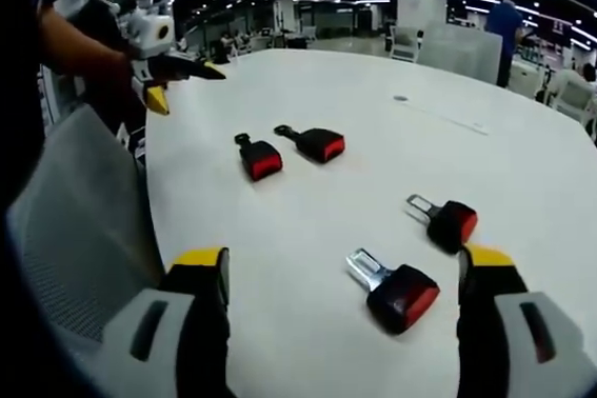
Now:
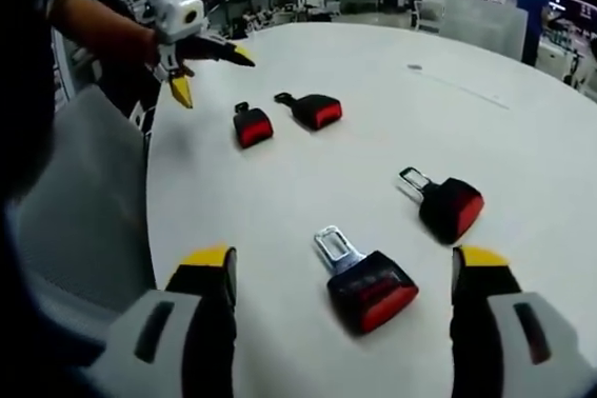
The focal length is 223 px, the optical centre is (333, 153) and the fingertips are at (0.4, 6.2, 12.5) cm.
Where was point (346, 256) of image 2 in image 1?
[378, 272]
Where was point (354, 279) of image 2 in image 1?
[388, 289]
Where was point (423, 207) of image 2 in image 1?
[430, 227]
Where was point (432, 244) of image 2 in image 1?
[441, 257]
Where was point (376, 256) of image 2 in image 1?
[404, 268]
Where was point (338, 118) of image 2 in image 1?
[341, 151]
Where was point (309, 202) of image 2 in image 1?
[330, 230]
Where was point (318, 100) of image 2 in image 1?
[322, 135]
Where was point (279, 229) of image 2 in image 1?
[308, 254]
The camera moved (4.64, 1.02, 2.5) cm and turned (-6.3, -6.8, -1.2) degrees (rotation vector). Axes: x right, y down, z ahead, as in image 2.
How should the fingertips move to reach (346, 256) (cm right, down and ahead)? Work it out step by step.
Same point in image 1: (378, 272)
Lens distortion: significant, but it mostly cancels in the depth
Without the rotation = (378, 272) rotated by (6.3, 6.8, 1.2) degrees = (401, 246)
Disparity in x = 401 - 346 = 55 px
Pixels from centre = 401 - 333 = 68 px
Depth = (focal length * move right - pixels from centre * move ahead) / disparity = (223 * 4.64 - 68 * 2.5) / 55 = (1034.72 - 170) / 55 = 864.72 / 55 = 15.7 cm
Right of the camera ≈ 1.0 cm
Down from the camera ≈ 7.8 cm
Offset = (right, down, depth) - fingertips = (1.0, 7.8, 15.7) - (0.4, 6.2, 12.5) = (0.6, 1.6, 3.2) cm
Between the fingers? no
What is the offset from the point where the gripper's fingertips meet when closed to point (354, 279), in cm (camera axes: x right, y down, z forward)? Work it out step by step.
Same point in image 1: (388, 289)
Lens distortion: too large to triangulate
Estimated depth ≈ 12.1 cm
Right of the camera ≈ 1.3 cm
Down from the camera ≈ 7.8 cm
Offset = (right, down, depth) - fingertips = (1.3, 7.8, 12.1) - (0.4, 6.2, 12.5) = (0.9, 1.6, -0.4) cm
Between the fingers? maybe
